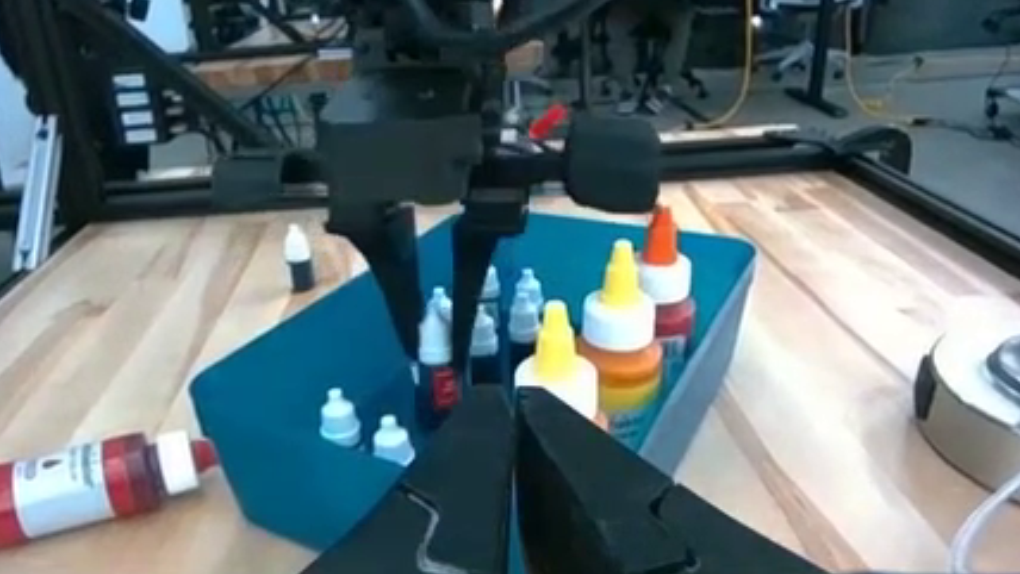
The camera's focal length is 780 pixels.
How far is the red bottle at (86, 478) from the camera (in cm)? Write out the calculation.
Physical size: about 3.4 cm
Endpoints: (78, 446), (97, 522)
Size in the image = sqrt((97 - 78)^2 + (522 - 446)^2) = 78 px
Distance = focal length * physical size / size in the image = 780 * 3.4 / 78 = 34.0 cm
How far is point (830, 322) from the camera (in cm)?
47.0
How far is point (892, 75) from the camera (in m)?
3.963
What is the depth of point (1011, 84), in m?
3.532
